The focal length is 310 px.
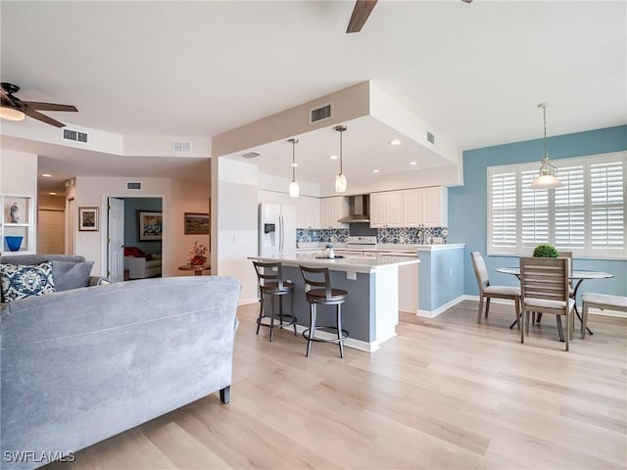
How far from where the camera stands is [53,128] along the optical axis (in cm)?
431

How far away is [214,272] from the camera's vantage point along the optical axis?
4965mm

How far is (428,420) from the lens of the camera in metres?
1.98

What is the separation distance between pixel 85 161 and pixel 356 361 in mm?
5495

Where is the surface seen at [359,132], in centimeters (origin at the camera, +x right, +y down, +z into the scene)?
(55, -124, 373)

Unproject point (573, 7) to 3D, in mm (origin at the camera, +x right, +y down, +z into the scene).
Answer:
(1833, -1606, 2174)

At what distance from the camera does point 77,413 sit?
150cm

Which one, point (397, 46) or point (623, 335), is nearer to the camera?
point (397, 46)

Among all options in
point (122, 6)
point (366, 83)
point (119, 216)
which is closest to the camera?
point (122, 6)

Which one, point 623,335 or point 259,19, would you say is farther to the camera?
point 623,335

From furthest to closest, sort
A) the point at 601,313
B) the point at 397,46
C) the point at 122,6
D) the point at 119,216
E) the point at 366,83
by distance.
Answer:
the point at 119,216 → the point at 601,313 → the point at 366,83 → the point at 397,46 → the point at 122,6

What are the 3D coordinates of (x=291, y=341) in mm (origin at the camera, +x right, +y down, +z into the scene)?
(-251, 1210, 3510)

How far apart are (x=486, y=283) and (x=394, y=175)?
2811 mm

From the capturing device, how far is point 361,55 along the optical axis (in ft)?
8.91

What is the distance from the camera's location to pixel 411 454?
1670mm

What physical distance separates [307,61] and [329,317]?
266 cm

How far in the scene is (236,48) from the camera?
262 cm

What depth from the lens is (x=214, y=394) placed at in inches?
92.4

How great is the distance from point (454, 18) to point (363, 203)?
15.7ft

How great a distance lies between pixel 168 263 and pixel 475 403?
21.3 ft

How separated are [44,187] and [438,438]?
407 inches

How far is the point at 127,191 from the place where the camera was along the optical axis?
22.3 ft

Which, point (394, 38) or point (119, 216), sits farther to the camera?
point (119, 216)
